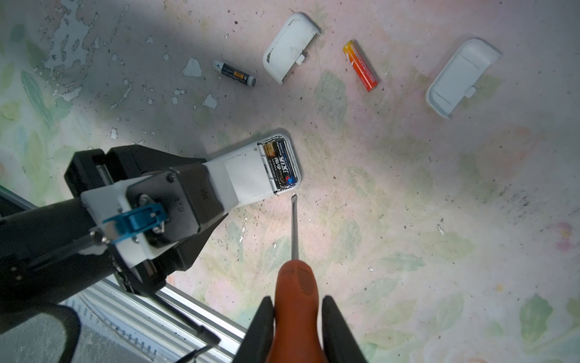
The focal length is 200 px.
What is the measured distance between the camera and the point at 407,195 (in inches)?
8.05

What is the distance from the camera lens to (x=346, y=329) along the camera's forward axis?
0.241ft

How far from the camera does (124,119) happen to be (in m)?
0.238

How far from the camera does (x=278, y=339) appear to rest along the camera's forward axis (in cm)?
7.3

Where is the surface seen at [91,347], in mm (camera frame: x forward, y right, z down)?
(320, -320, 229)

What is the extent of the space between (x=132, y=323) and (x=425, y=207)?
41.2 cm

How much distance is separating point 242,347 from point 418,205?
7.88 inches

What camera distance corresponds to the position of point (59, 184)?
0.272m

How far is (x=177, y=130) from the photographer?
9.07 inches

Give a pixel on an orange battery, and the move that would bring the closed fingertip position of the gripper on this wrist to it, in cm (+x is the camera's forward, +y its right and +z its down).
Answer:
(361,66), offset (8.6, 6.0, -15.3)

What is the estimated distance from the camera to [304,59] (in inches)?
7.53

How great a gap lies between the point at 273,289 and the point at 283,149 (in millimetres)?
158

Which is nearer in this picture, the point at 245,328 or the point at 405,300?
the point at 405,300

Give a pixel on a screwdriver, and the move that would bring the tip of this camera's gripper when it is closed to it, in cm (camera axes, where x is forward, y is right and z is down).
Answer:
(296, 292), offset (-0.8, 0.2, -1.0)

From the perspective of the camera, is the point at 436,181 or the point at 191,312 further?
the point at 191,312

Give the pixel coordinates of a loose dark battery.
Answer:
(235,73)

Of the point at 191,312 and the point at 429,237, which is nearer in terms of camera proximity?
the point at 429,237

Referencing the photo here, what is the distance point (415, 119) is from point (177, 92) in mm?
244

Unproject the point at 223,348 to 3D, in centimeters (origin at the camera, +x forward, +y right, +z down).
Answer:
(28.1, -9.9, 20.3)

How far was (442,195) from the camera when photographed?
199mm
